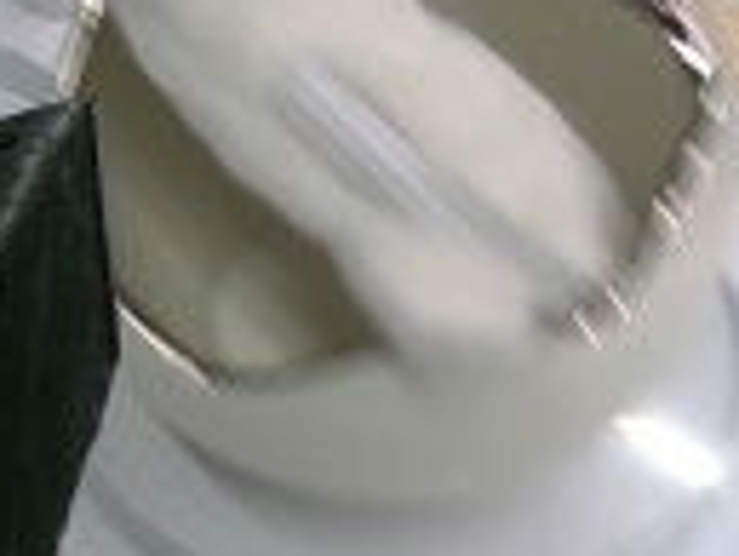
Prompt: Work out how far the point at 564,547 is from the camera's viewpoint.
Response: ~26.1 cm

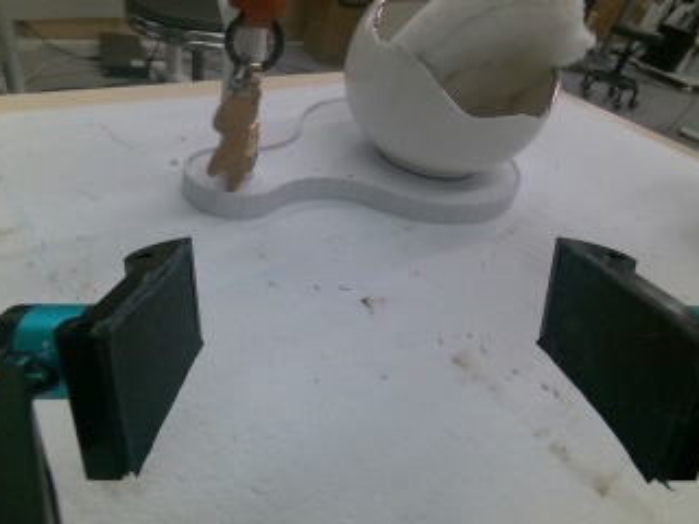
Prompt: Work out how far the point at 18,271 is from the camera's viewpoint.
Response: ~20.0 cm

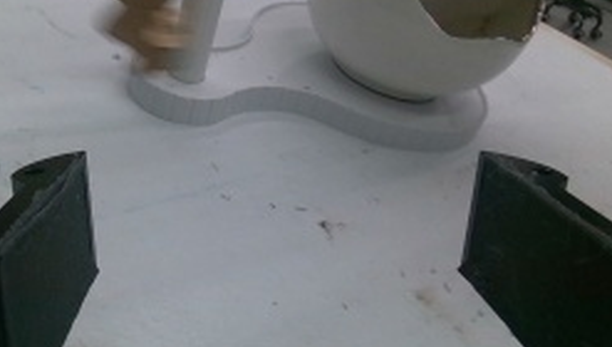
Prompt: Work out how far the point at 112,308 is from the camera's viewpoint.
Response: ~17.6 cm

